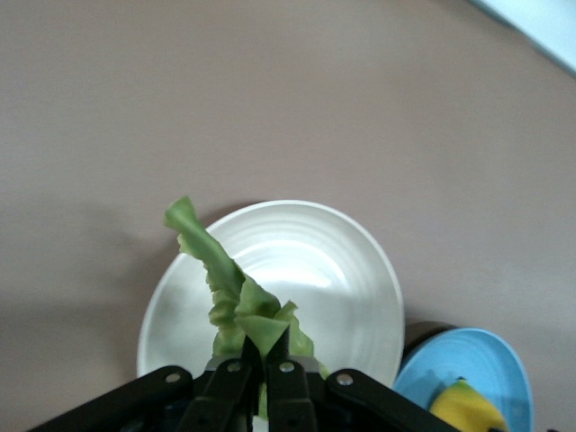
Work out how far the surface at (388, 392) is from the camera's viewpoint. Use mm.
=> 106 mm
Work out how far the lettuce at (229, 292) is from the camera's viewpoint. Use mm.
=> 142 mm
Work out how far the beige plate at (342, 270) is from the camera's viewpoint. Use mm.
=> 274 mm
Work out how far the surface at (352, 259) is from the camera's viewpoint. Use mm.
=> 272 mm
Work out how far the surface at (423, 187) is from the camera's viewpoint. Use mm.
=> 326 mm
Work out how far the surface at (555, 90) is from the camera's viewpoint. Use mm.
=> 419 mm
